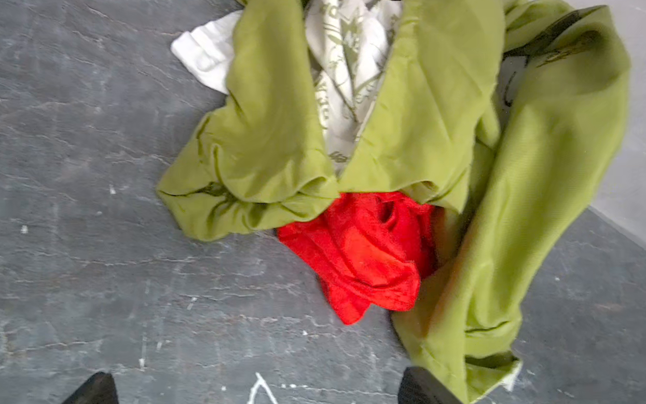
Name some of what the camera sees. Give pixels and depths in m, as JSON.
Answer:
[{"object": "red cloth", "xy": [361, 252], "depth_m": 0.252}, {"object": "large olive-green cloth", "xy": [409, 117], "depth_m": 0.244}, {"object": "white floral-print cloth", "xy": [351, 25], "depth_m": 0.270}]

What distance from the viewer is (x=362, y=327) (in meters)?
0.298

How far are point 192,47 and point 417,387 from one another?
0.932 ft

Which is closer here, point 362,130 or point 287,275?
point 362,130

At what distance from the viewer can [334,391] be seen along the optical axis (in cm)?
26.1

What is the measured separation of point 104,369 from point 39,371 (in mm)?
31

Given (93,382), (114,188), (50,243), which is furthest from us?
(114,188)

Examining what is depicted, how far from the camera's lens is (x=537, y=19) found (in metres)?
0.342

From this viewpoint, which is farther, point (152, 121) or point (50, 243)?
point (152, 121)

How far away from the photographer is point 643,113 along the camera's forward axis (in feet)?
1.791

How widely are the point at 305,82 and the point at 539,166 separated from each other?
0.175 m

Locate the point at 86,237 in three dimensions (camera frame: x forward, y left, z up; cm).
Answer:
(19.3, 14.7, -2.0)

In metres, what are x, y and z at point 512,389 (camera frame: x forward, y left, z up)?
(0.378, -0.178, -0.170)

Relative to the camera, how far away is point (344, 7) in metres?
0.276

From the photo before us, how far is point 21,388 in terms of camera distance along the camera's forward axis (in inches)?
6.02

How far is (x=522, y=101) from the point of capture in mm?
289

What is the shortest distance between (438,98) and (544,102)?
9.0 cm

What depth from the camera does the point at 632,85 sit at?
1.683ft
